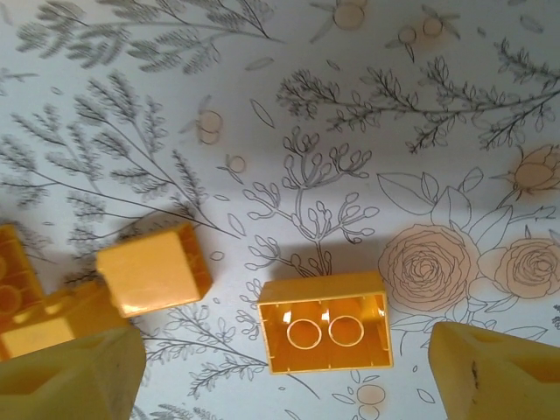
**Question:** Taking depth into account, what's the distance between the lone orange brick near (x=324, y=322) and the spot at (x=455, y=53)? Give it in centimeters. No need to be exact.
**Answer:** 11

**Question:** Taking depth into account, what's the distance between the spot at (x=537, y=289) and the spot at (x=153, y=340)? Give it in centimeters. No need to be exact.
**Answer:** 17

**Question:** Taking depth into account, what's the distance between the spot at (x=473, y=102) and the spot at (x=107, y=45)? Give it in centimeters. No need to be exact.
**Answer:** 15

**Question:** Taking depth into account, what's the distance between the spot at (x=465, y=198) and the spot at (x=94, y=282)? Give it in centimeters. No need to be exact.
**Answer:** 17

**Question:** What's the z-distance of the lone orange brick near (x=324, y=322) from the camera? Give it in centimeters. No need to be exact.
**Answer:** 14

**Question:** Estimate the depth separation of the spot at (x=153, y=340) relative to the spot at (x=455, y=53). Give it in centimeters. No need to be exact.
**Answer:** 4

